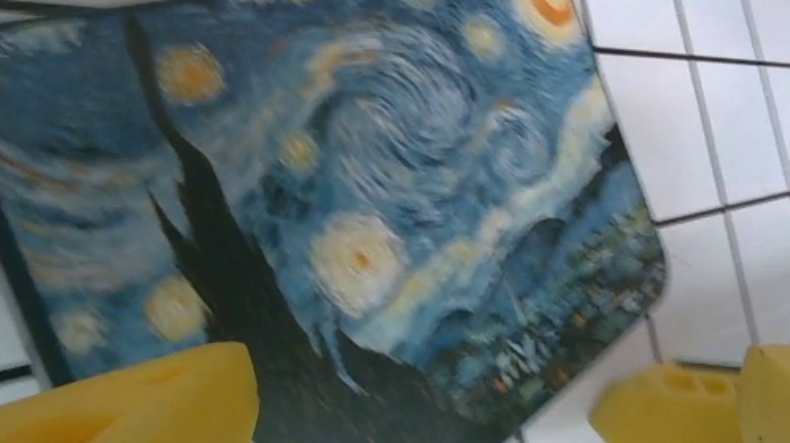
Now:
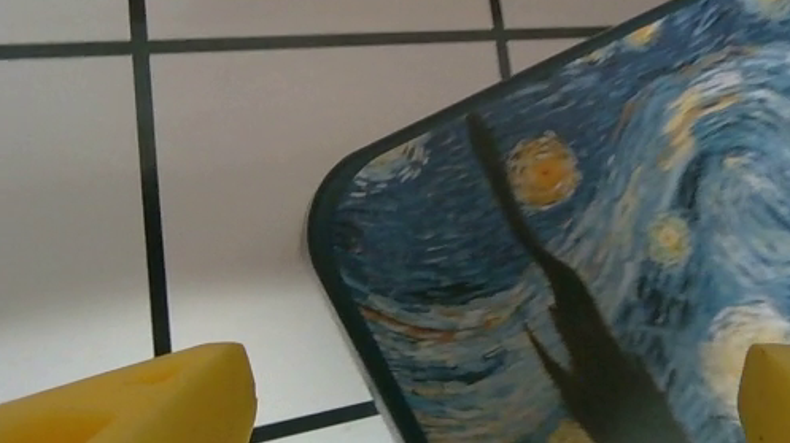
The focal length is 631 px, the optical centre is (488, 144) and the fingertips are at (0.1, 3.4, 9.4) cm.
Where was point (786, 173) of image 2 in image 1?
[409, 122]
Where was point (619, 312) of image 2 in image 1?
[243, 198]
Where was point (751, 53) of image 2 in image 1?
[394, 29]
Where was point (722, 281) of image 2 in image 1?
[340, 192]
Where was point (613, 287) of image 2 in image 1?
[241, 178]
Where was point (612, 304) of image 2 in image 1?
[238, 191]
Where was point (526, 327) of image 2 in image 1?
[151, 195]
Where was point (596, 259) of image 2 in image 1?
[229, 153]
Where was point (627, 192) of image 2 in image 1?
[267, 108]
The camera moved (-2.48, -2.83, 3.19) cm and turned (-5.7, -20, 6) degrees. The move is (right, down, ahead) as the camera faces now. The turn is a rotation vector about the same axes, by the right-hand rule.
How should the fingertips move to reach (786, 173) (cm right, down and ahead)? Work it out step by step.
Same point in image 1: (409, 122)
Lens distortion: small
With the camera's turn undone = (409, 122) rotated by (5.7, 20, -6) degrees = (627, 54)
Parallax in x = 627 - 786 = -159 px
Pixels from centre = 627 - 488 = 139 px
Depth = (focal length * move right - pixels from centre * move ahead) / parallax = (631 * (-2.48) - 139 * 3.19) / (-159) = (-1564.88 - 443.41) / (-159) = -2008.29 / (-159) = 12.6 cm
Right of the camera = (x - centre x) * depth / focal length = (786 - 488) * 12.6 / 631 = 6.0 cm
Down from the camera = (y - centre y) * depth / focal length = (173 - 144) * 12.6 / 631 = 0.6 cm
From the fingertips = (right, down, depth) - fingertips = (6.0, 0.6, 12.6) - (0.1, 3.4, 9.4) = (5.9, -2.8, 3.2) cm
Between the fingers? no
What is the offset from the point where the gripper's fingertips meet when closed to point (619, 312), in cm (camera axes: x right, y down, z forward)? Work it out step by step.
Same point in image 1: (243, 198)
Lens distortion: small
With the camera's turn undone = (243, 198) rotated by (5.7, 20, -6) degrees = (478, 145)
Parallax in y = 145 - 312 = -167 px
Pixels from centre = 145 - 144 = 1 px
Depth = (focal length * move down - pixels from centre * move ahead) / parallax = (631 * (-2.83) - 1 * 3.19) / (-167) = (-1785.73 - 3.19) / (-167) = -1788.92 / (-167) = 10.7 cm
Right of the camera = (x - centre x) * depth / focal length = (619 - 488) * 10.7 / 631 = 2.2 cm
Down from the camera = (y - centre y) * depth / focal length = (312 - 144) * 10.7 / 631 = 2.8 cm
From the fingertips = (right, down, depth) - fingertips = (2.2, 2.8, 10.7) - (0.1, 3.4, 9.4) = (2.1, -0.6, 1.3) cm
Between the fingers? maybe
